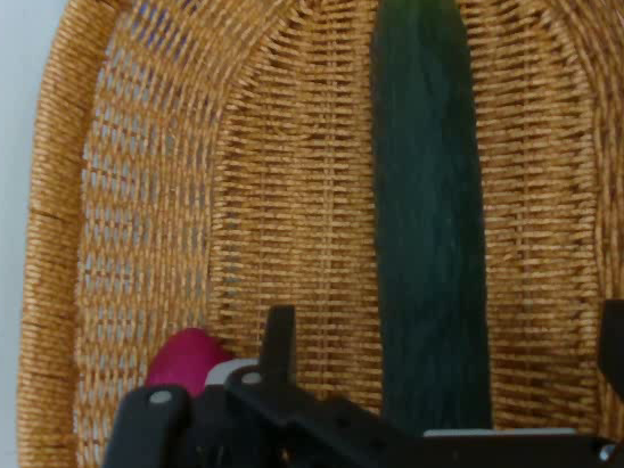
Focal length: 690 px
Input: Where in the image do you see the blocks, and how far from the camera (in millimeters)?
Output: I can't tell, because I don't see any blocks.
Input: Give a pixel on a cucumber, and its distance along the optical axis in millimeters.
Output: x=429, y=235, 223 mm
